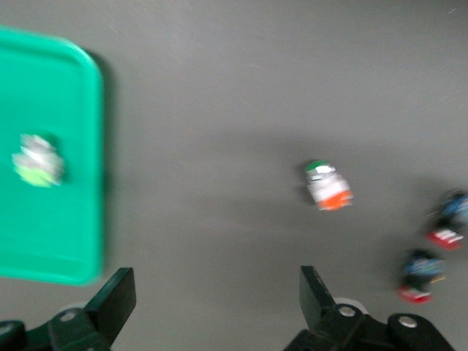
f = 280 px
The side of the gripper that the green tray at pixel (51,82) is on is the left.
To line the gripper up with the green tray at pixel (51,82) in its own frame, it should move 21.4 centimetres to the left and 16.3 centimetres up.
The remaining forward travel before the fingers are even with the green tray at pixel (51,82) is 19.1 centimetres.
